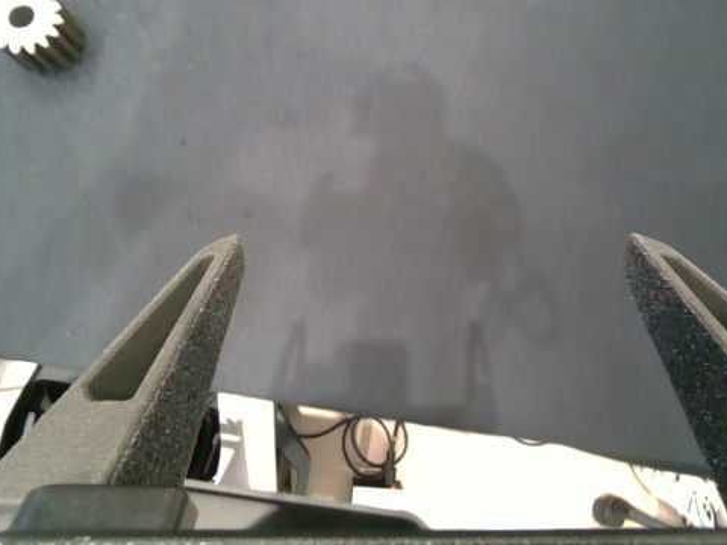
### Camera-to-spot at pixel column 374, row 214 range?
301 mm

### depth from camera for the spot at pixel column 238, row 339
291 mm

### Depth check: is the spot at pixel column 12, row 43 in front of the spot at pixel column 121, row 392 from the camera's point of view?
no

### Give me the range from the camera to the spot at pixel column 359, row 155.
304 mm

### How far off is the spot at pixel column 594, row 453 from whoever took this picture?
295 mm

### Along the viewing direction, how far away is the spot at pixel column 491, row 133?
308 mm

